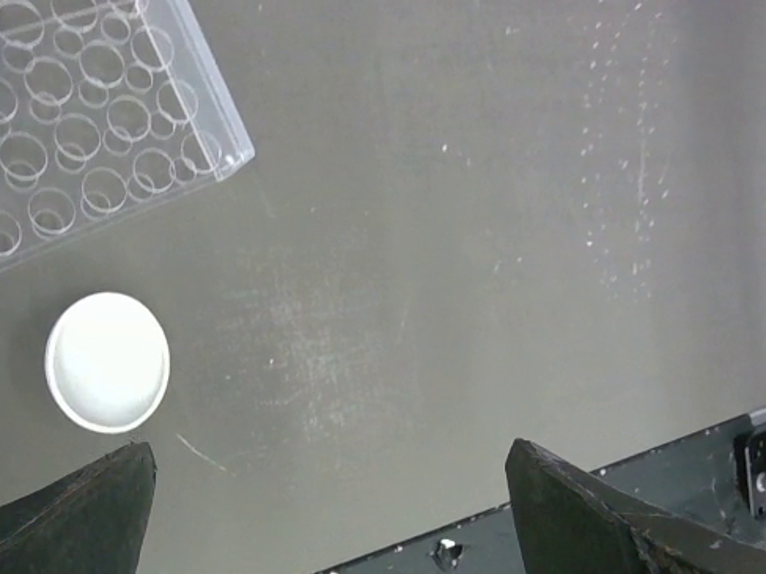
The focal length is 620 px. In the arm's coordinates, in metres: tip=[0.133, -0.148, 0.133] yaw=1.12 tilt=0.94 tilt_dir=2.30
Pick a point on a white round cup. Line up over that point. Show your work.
White round cup: pixel (107, 349)
Where the gripper would land: (199, 417)
Gap right in the image ≈ -0.038 m
Gap up in the image ≈ 0.028 m
Image right, in the arm's axes = (cos(yaw), sin(yaw)) = (cos(1.12), sin(1.12)) = (0.436, 0.900)
Image up, in the arm's axes = (-sin(yaw), cos(yaw)) = (-0.900, 0.436)
Move = gap right * image right + gap up * image up = -0.038 * (0.436, 0.900) + 0.028 * (-0.900, 0.436) = (-0.042, -0.022) m
New position = tip + move = (0.133, -0.148) + (-0.042, -0.022) = (0.091, -0.170) m
Distance to move = sqrt((-0.042)^2 + (-0.022)^2) = 0.047 m
Lined up to begin with (within 0.02 m)? 0.047 >= 0.02, so no
